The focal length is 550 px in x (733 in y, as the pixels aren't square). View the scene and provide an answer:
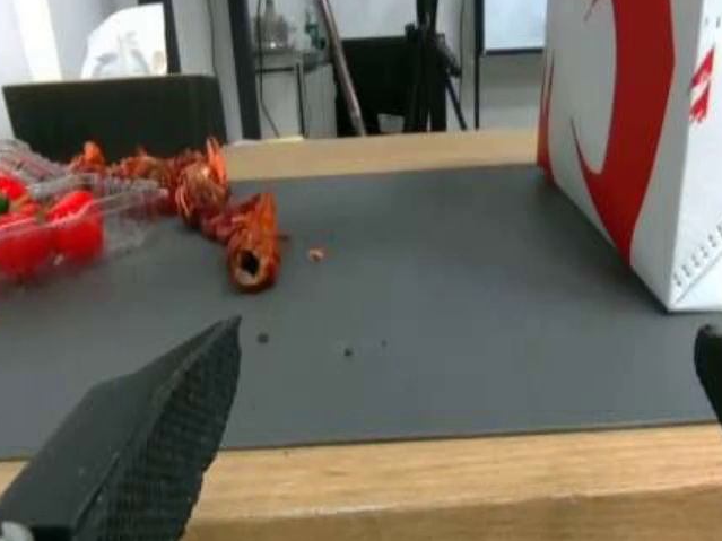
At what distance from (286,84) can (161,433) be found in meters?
1.931

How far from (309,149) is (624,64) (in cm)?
54.4

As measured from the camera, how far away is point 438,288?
0.295 meters

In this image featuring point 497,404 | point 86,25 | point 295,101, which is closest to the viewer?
point 497,404

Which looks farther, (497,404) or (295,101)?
(295,101)

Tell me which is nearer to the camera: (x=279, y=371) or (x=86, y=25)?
(x=279, y=371)

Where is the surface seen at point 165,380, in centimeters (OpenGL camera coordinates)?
(-3.3, -1.4, -9.8)

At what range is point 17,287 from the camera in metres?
0.353

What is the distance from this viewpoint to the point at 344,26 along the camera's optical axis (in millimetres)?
2786

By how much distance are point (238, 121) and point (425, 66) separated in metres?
0.935

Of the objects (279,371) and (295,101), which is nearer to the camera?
(279,371)

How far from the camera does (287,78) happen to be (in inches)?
76.41

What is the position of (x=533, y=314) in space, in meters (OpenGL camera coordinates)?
(0.084, -0.016, -0.257)

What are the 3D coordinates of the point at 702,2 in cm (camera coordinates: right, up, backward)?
(13.2, 7.8, -20.2)

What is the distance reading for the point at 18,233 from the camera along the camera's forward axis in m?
0.346

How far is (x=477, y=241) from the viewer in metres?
0.353

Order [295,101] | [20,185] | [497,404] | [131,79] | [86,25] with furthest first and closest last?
[295,101] > [86,25] > [131,79] > [20,185] > [497,404]

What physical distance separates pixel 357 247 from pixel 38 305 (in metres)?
0.187

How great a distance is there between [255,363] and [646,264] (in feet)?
0.615

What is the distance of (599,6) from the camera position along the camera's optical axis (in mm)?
297

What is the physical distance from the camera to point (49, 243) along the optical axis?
364 mm

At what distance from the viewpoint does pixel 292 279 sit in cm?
32.9

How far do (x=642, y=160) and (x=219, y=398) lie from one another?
22.4 centimetres
